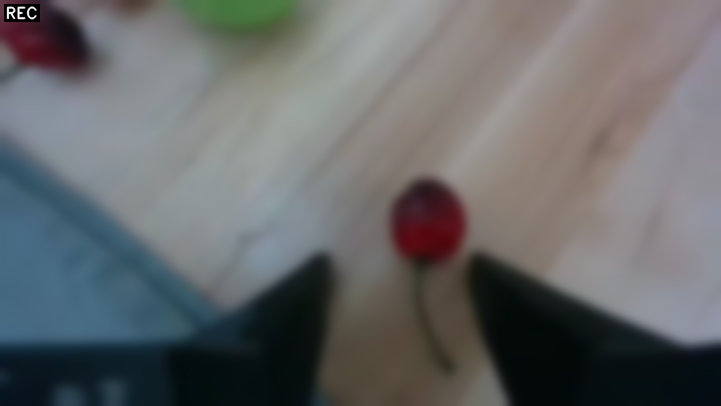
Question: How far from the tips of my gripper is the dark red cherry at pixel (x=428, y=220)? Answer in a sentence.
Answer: The Euclidean distance from the gripper fingertips to the dark red cherry at pixel (x=428, y=220) is 19 mm.

